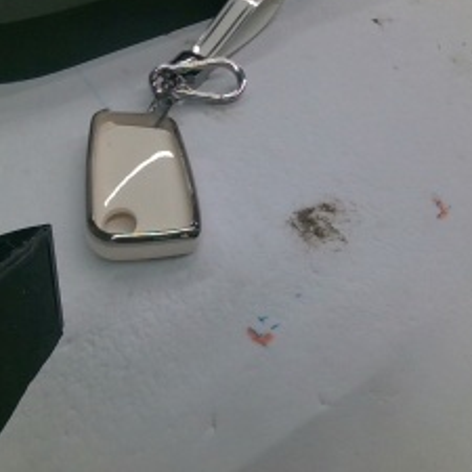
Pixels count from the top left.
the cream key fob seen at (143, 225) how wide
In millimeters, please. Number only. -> 40
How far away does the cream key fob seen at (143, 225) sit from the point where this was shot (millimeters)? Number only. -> 162
